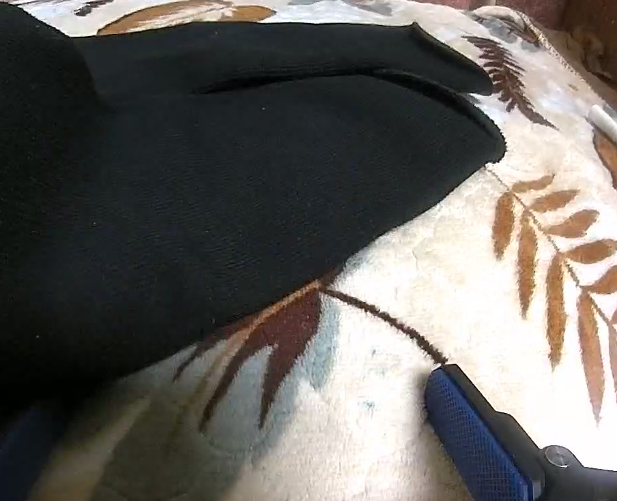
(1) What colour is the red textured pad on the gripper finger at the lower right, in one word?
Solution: Blue
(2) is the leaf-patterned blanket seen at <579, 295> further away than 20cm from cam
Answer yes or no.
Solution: No.
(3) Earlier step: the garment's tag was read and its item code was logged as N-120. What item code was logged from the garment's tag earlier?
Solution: The item code logged from the tag was N-120.
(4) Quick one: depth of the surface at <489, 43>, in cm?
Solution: 38.6
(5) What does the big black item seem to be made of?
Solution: Soft woven or knitted fabric
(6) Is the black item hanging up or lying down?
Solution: It is lying down on the patterned surface.
